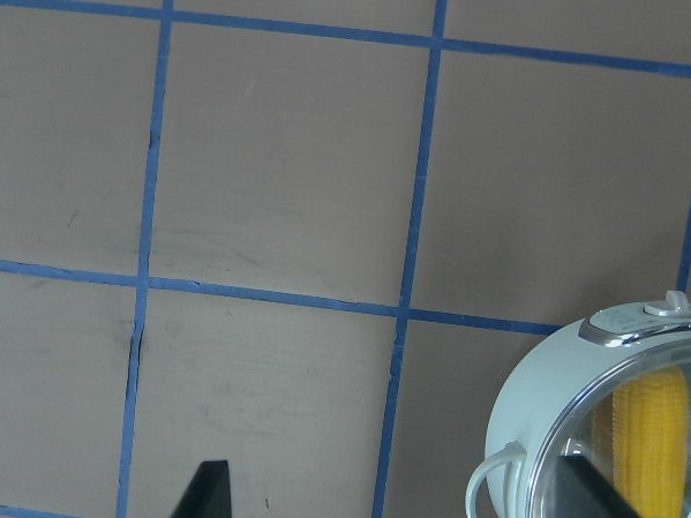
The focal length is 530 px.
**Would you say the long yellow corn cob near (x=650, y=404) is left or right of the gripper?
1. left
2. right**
2

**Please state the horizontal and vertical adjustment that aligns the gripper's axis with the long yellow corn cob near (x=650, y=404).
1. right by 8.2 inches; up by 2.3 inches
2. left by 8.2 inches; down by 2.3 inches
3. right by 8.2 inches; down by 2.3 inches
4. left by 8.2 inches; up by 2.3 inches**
3

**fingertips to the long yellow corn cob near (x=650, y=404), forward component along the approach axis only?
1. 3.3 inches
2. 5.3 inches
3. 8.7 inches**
3

